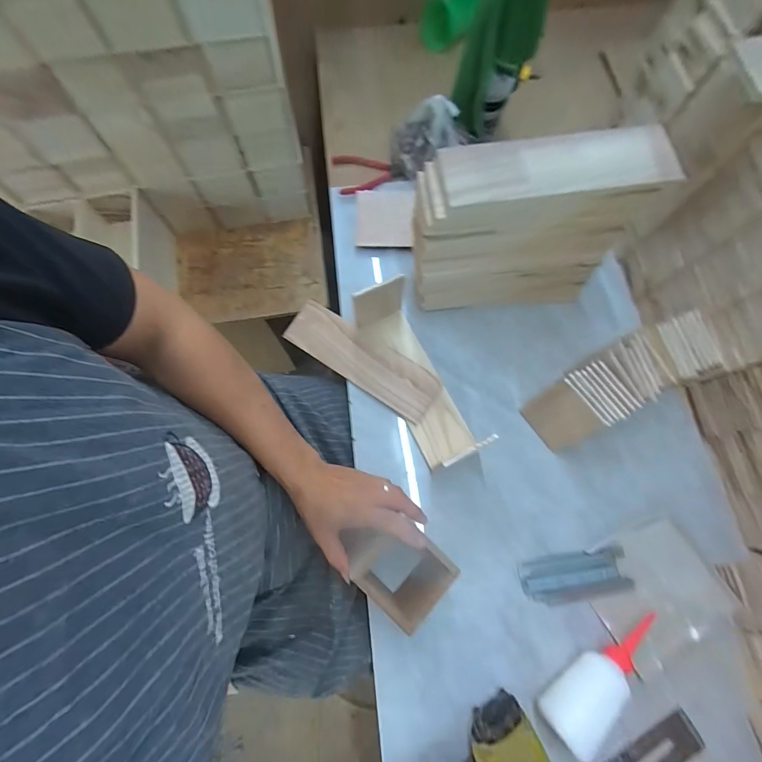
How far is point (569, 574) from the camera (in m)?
0.47
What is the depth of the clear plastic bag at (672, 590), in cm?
46.7
